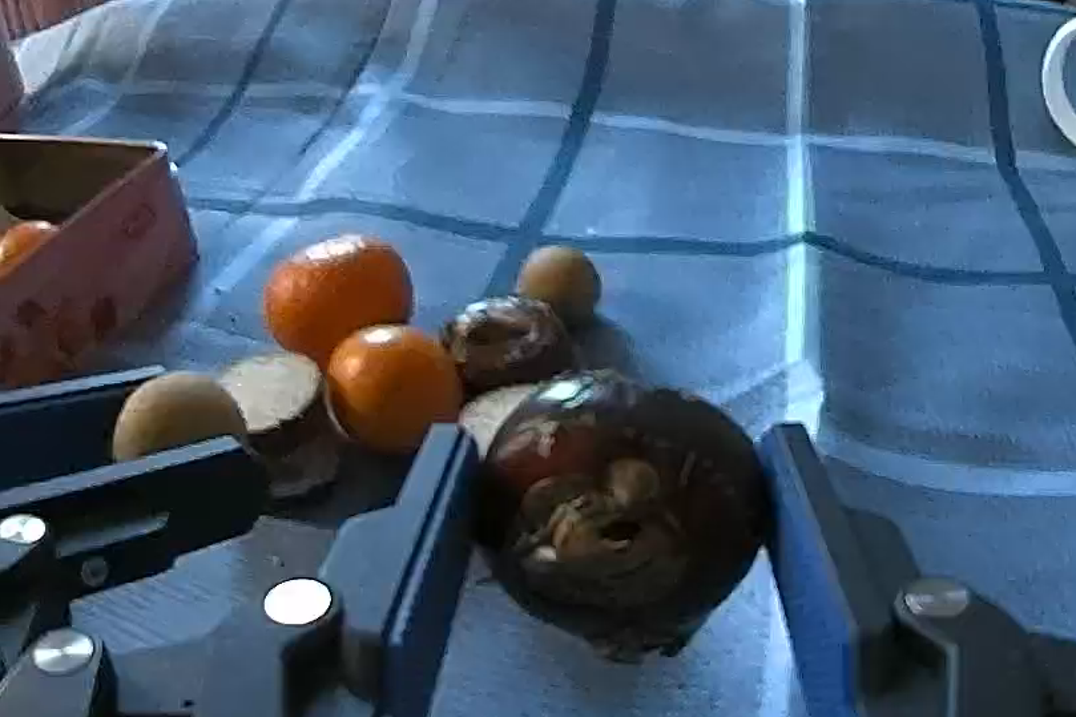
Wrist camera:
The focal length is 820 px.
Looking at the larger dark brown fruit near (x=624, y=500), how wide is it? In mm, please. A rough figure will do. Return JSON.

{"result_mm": 39}

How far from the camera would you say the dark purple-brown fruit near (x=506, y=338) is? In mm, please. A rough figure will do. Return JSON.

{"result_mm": 222}

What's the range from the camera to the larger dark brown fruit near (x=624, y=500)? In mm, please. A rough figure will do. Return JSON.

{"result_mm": 100}

